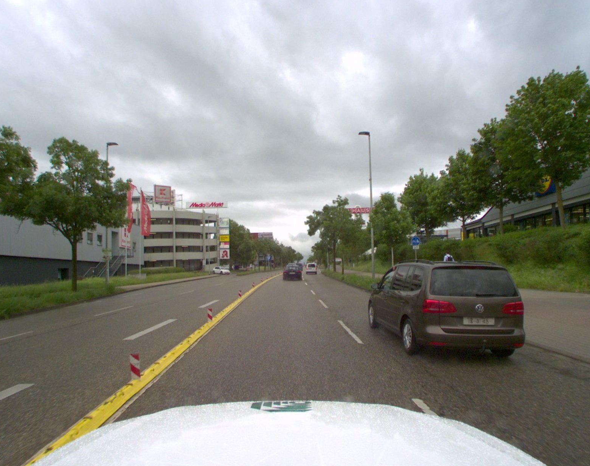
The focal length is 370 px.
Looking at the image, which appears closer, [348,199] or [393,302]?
[393,302]

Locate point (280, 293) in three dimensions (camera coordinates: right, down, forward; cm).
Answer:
(-82, 322, 1934)

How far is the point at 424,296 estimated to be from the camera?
5692 mm

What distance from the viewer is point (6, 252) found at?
32.4 m

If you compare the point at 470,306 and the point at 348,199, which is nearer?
the point at 470,306

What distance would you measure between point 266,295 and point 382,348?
11.8 meters

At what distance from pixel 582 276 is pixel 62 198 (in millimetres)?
25081

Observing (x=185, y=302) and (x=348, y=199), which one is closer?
(x=185, y=302)

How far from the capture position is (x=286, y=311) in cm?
1172

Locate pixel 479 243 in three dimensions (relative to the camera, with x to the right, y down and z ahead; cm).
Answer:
(1618, 108, 3348)

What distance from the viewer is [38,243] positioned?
37086 mm

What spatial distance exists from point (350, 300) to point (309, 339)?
27.6ft

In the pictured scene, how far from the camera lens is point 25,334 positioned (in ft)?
28.6

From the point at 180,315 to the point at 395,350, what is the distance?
7.33m

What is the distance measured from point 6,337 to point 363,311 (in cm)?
981

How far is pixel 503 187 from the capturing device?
3117cm

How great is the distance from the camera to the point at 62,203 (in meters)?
18.7

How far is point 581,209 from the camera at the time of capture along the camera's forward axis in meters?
36.5

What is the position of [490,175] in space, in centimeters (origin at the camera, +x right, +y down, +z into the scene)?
(1613, -457, 3191)

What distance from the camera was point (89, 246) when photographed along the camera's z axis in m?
47.3

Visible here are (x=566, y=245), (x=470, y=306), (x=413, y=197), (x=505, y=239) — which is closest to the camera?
(x=470, y=306)

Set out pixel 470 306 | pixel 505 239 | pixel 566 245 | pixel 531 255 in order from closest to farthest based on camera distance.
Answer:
pixel 470 306 < pixel 566 245 < pixel 531 255 < pixel 505 239

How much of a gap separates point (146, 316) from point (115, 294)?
45.2ft
